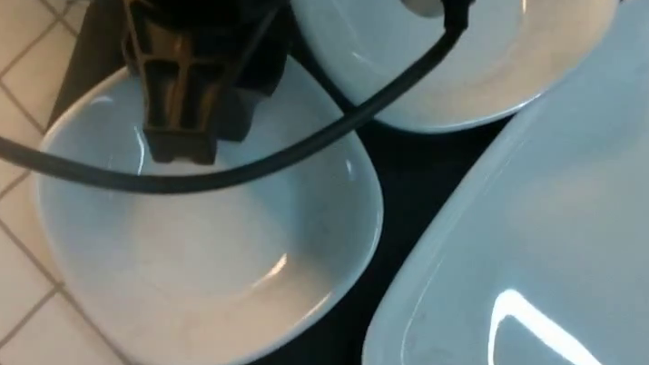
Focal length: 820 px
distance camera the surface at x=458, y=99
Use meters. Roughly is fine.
0.35 m
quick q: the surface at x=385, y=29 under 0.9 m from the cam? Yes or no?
yes
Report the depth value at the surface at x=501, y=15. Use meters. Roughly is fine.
0.37 m
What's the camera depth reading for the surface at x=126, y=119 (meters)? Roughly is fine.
0.34 m
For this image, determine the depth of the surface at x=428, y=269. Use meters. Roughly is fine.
0.33 m
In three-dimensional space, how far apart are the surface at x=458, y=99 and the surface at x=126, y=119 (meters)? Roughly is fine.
0.14 m
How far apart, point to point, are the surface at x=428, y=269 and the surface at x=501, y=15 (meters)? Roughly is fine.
0.12 m
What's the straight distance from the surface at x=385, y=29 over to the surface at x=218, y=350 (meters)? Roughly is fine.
0.16 m
